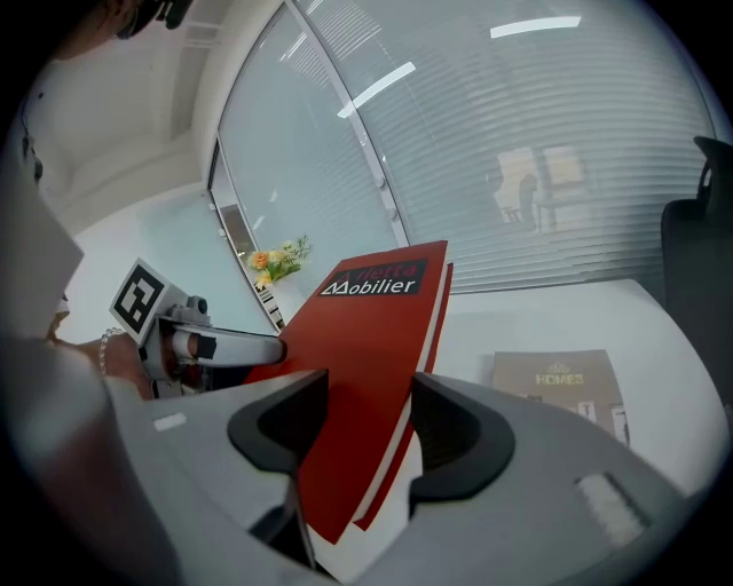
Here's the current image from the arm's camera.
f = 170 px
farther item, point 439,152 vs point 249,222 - point 249,222
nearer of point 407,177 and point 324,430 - point 324,430
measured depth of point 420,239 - 496 millimeters
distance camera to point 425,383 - 86 millimeters
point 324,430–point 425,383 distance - 75 millimeters
